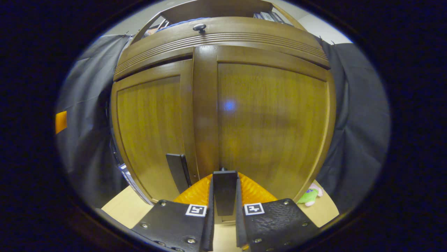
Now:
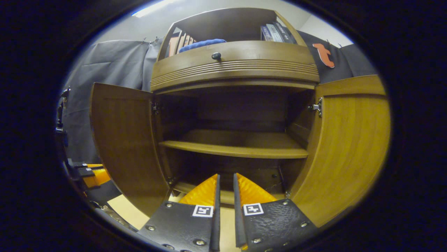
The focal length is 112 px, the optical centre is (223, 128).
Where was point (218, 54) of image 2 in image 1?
[202, 26]
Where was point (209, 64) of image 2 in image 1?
[188, 38]
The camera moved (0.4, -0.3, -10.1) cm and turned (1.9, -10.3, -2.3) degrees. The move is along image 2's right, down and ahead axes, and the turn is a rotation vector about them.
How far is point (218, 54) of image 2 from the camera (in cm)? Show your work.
Match in image 1: (202, 26)
Lens distortion: too large to triangulate
Depth ≈ 23.5 cm
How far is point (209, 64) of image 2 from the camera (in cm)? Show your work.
Match in image 1: (188, 38)
Lens distortion: too large to triangulate
Depth ≈ 26.4 cm
